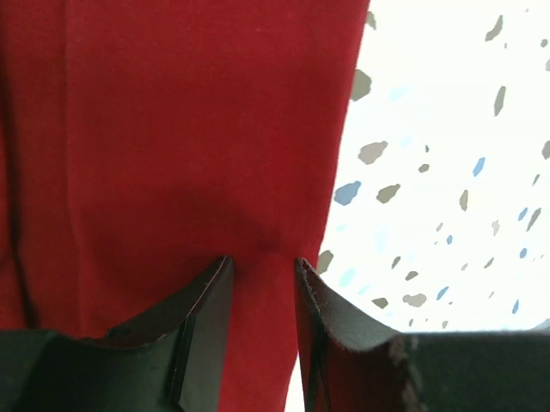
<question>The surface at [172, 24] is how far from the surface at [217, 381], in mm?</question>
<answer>120 mm.</answer>
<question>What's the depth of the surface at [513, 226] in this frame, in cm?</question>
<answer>29.5 cm.</answer>
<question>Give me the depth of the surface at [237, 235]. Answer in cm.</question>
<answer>14.9 cm.</answer>
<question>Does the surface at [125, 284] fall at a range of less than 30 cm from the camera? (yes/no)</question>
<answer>Yes.</answer>
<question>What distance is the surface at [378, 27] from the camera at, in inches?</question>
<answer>6.2 in.</answer>
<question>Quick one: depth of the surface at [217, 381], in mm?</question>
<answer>109 mm.</answer>
